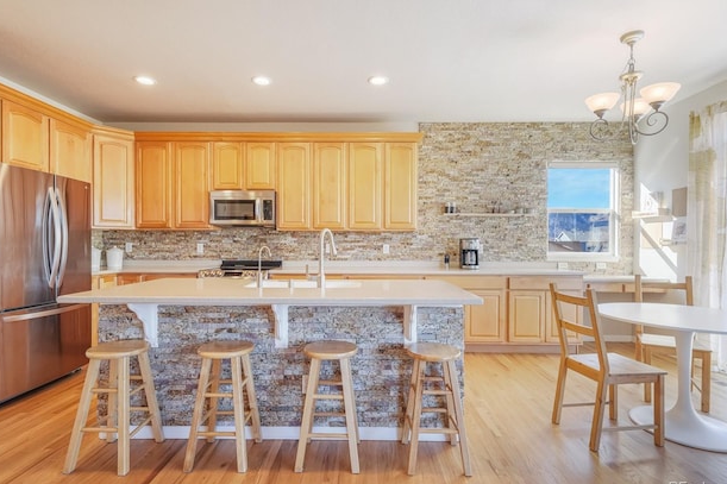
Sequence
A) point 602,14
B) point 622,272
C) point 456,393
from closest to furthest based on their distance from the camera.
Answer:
point 456,393, point 602,14, point 622,272

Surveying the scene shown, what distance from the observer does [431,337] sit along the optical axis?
7.07 ft

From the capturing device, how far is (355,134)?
13.6ft

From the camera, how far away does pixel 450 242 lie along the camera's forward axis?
177 inches

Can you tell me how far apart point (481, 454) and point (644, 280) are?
3.14 metres

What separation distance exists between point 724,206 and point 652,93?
69.4 inches

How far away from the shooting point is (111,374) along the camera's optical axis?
207 cm

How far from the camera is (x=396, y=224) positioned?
421cm

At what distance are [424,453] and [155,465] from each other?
1.41 m

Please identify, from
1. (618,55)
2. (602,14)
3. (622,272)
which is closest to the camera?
(602,14)

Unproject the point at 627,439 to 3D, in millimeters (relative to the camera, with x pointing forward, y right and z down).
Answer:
(2184, 1547, 1157)

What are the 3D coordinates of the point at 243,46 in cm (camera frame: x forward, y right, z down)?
(271, -86, -140)

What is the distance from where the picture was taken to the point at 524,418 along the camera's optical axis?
97.4 inches

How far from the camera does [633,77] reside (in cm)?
239

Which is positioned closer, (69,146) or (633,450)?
(633,450)

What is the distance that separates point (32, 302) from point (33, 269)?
25cm

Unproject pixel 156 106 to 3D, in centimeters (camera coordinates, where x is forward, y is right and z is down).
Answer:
(394, -216, -142)

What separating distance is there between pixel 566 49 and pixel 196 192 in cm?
373

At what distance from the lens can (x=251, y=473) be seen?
1.86 m

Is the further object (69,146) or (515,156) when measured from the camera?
(515,156)

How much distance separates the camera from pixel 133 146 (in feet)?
13.6

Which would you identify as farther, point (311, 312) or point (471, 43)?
point (471, 43)

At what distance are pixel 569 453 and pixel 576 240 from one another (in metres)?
3.12
